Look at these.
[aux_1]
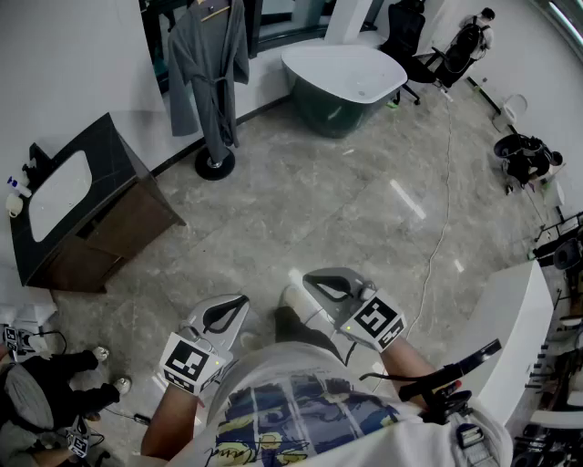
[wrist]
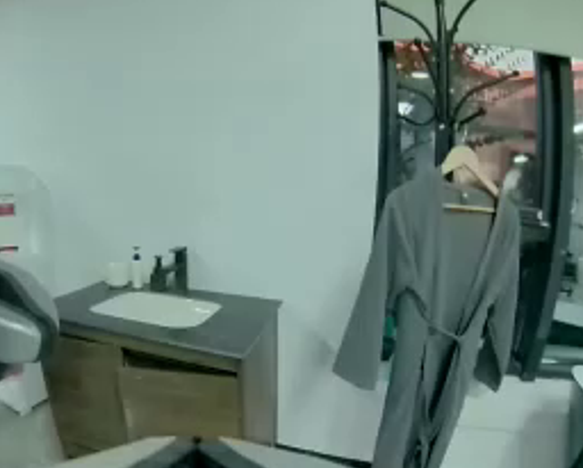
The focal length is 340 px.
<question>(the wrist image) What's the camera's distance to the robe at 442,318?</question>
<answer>35.0 inches</answer>
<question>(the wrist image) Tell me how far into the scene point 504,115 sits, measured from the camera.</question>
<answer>52.1 inches</answer>
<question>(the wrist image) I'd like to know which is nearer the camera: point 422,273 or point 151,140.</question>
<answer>Point 422,273</answer>
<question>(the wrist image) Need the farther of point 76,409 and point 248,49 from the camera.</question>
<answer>Point 248,49</answer>
